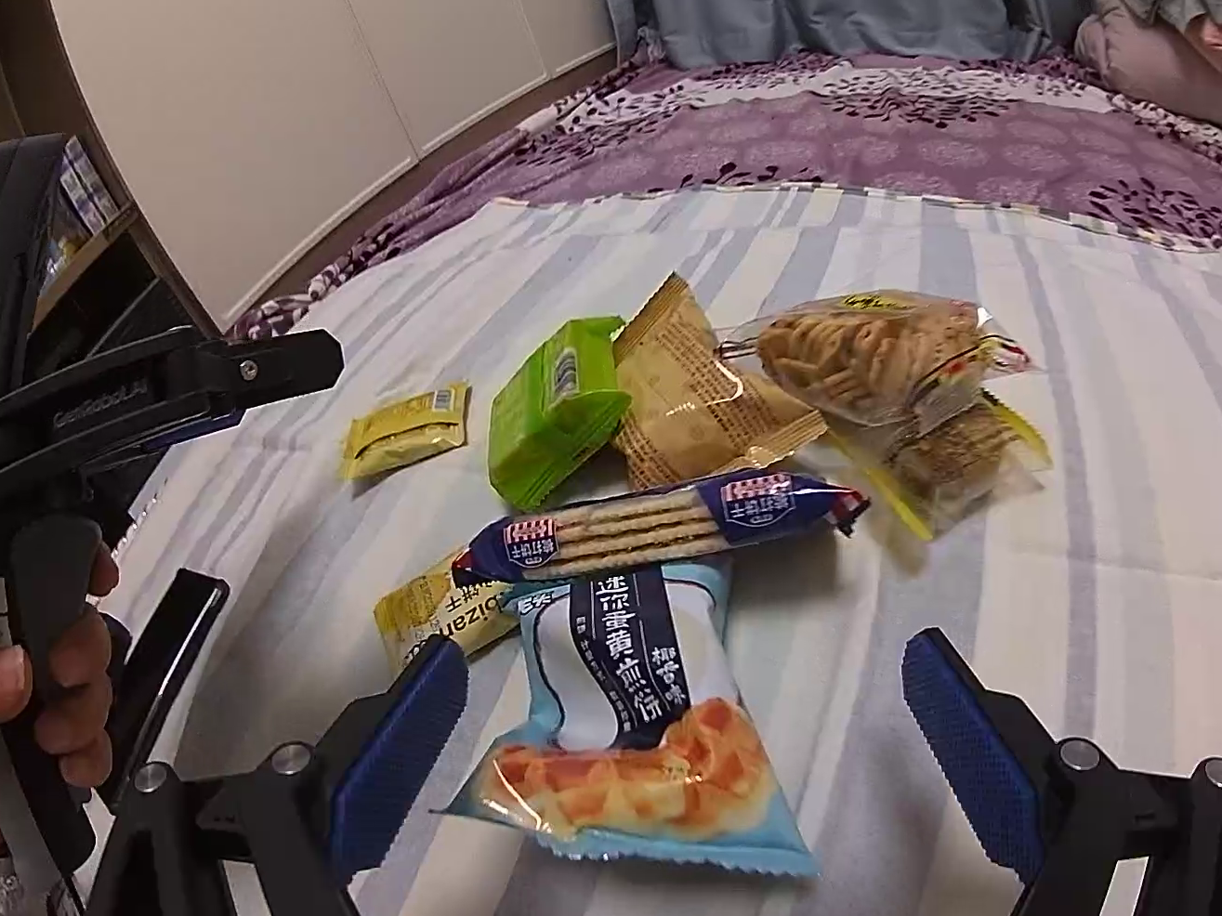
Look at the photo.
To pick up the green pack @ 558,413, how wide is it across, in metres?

Probably around 0.069 m.

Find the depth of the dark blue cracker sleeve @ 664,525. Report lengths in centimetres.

About 16.3 cm from the camera.

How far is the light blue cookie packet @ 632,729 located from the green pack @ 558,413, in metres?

~0.116 m

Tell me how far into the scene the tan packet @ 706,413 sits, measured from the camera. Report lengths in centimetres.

Roughly 19.8 cm.

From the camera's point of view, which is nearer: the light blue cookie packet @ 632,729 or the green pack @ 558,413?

The light blue cookie packet, I think.

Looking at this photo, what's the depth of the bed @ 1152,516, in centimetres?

Roughly 15.8 cm from the viewpoint.

